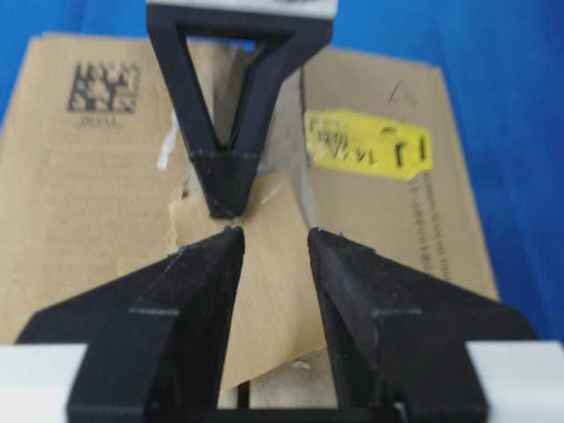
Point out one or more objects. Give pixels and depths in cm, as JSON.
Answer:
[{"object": "tape", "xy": [265, 292], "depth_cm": 21.1}]

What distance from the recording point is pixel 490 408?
78 millimetres

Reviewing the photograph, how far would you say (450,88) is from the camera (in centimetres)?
44.7

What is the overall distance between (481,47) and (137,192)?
357mm

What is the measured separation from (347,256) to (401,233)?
12.4cm

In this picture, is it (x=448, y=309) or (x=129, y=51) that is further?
(x=129, y=51)

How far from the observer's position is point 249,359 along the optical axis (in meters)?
0.20

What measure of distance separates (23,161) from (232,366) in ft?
0.41

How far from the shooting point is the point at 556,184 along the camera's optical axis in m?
0.41

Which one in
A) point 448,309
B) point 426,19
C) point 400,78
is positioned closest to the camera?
point 448,309

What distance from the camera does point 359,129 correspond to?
27.3 centimetres

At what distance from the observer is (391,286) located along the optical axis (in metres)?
0.11

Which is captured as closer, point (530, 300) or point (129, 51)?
point (129, 51)

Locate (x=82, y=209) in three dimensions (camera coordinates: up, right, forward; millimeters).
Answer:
(4, -78, 229)

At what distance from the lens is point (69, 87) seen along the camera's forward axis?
10.36 inches

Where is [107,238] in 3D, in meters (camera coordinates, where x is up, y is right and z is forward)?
(-0.008, -0.067, 0.223)

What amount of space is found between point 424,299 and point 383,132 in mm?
184

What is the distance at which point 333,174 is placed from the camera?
25.6 cm
